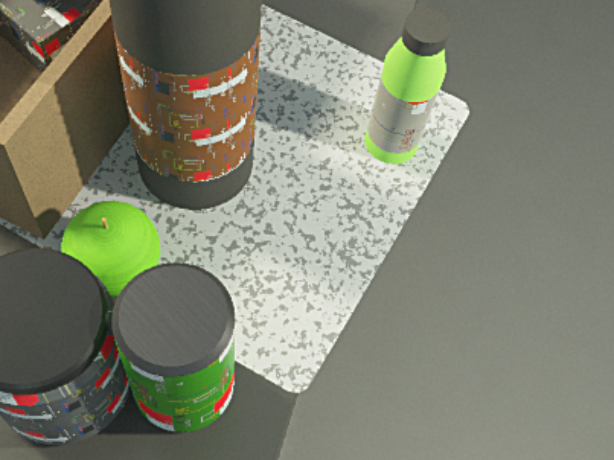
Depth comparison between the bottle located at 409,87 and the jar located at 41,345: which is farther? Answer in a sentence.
That's the bottle.
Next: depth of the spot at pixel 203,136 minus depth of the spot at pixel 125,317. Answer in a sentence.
It's 0.093 m farther away.
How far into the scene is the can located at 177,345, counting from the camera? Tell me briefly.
Roughly 0.425 m from the viewpoint.
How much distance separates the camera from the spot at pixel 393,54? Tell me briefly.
About 0.555 m.
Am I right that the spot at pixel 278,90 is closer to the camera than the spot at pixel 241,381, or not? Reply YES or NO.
NO.
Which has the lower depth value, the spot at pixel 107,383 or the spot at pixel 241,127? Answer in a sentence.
The spot at pixel 107,383 is closer to the camera.
